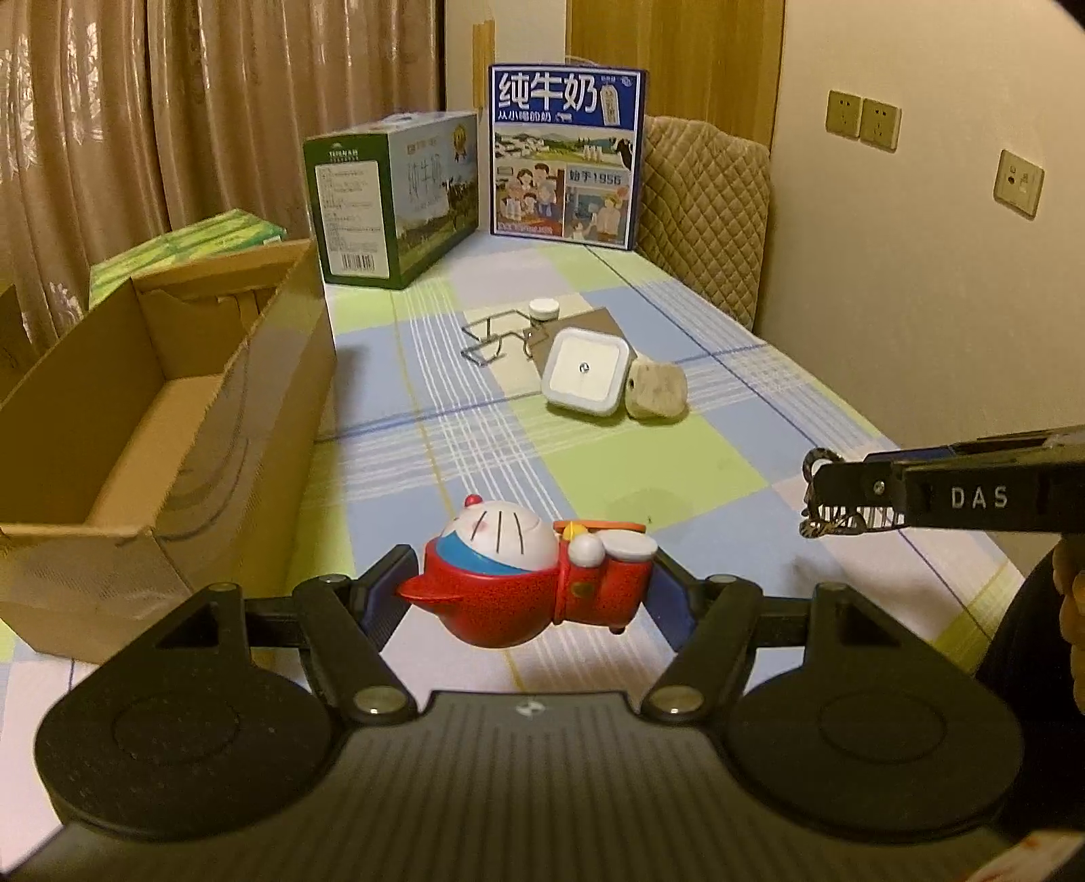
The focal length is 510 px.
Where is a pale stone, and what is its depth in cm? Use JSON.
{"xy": [656, 392], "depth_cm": 39.4}
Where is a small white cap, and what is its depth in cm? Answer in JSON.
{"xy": [544, 309], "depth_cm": 49.8}
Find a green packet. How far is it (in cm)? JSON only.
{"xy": [197, 241], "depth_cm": 52.2}
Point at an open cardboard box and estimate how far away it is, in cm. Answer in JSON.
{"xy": [156, 414], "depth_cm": 40.0}
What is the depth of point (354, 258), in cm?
58.8
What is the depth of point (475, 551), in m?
0.13
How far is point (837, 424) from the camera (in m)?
0.41
